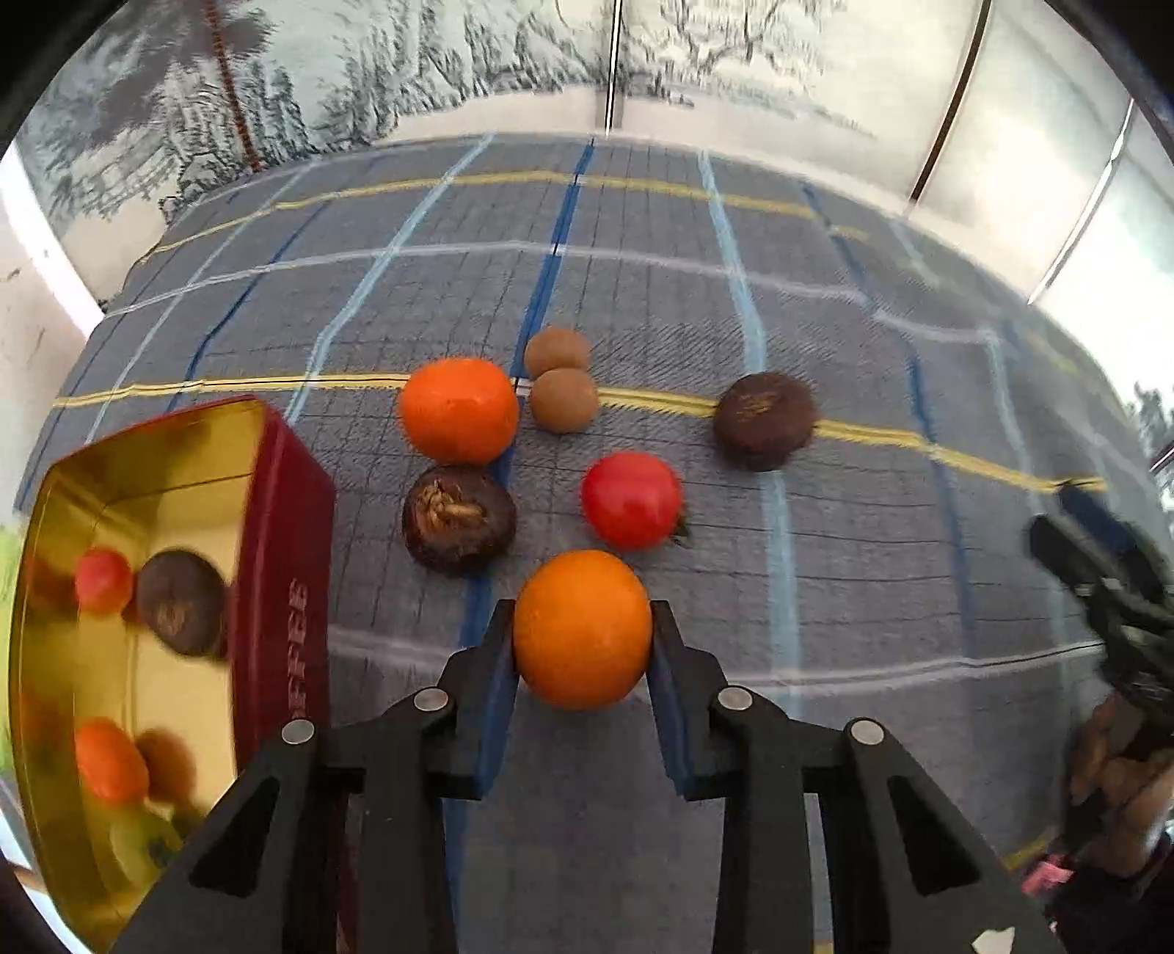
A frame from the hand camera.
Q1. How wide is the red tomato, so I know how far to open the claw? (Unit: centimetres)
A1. 3.2 cm.

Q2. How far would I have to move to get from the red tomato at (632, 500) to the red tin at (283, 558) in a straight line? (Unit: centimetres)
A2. 10.5 cm.

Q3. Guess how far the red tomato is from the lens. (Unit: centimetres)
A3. 13.3 cm.

